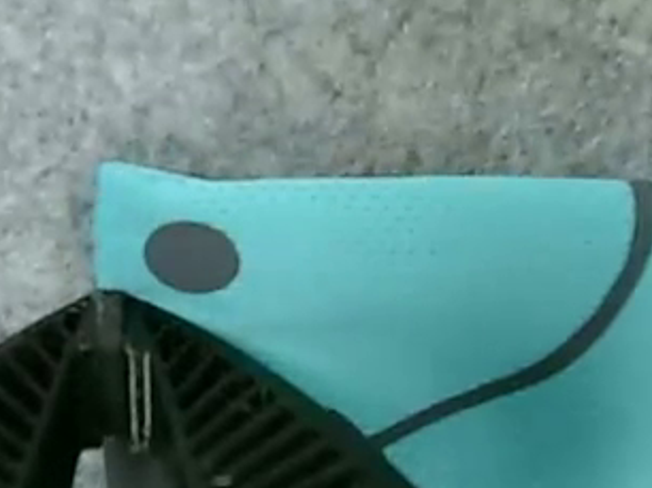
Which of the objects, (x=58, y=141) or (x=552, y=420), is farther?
(x=552, y=420)

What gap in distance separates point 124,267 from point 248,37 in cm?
3.8

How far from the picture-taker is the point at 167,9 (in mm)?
129

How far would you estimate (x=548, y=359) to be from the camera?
156 mm

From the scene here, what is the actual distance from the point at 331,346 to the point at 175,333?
3.0 cm

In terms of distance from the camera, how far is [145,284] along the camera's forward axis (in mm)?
141

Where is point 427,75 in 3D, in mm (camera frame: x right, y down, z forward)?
(14, -23, 137)

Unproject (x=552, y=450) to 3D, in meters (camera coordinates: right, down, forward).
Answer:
(0.034, 0.031, 0.159)

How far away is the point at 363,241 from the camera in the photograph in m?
0.15

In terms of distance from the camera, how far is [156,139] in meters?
0.13

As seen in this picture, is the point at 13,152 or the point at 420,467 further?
the point at 420,467

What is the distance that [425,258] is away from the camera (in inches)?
5.95

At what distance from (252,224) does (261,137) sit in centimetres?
1.6

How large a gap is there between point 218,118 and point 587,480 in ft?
0.26

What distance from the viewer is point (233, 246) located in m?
0.15

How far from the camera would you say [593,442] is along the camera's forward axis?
0.16 meters

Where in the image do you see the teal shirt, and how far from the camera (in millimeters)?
(471, 297), 153 millimeters
